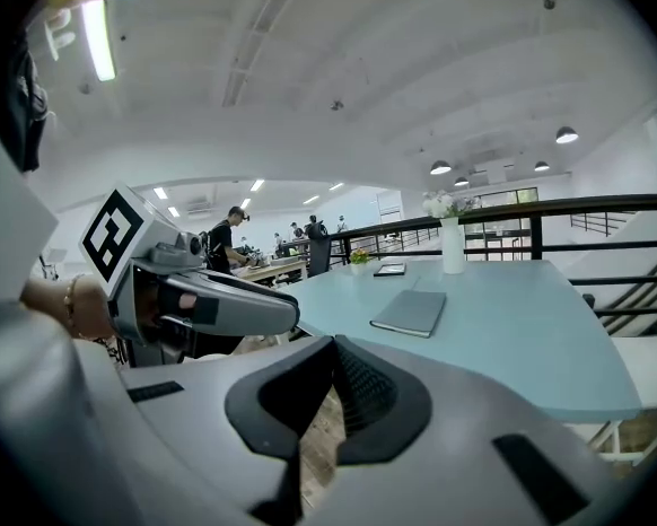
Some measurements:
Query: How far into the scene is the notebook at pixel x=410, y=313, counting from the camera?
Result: 0.41 m
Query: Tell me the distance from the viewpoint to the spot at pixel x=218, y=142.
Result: 2.02 m
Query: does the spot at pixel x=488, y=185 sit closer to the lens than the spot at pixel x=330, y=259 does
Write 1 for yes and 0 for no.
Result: 0
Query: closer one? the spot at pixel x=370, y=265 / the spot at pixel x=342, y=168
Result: the spot at pixel x=370, y=265
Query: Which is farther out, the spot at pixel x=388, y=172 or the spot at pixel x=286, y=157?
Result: the spot at pixel x=388, y=172
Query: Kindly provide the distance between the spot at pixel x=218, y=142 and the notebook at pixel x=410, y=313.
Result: 3.18 m
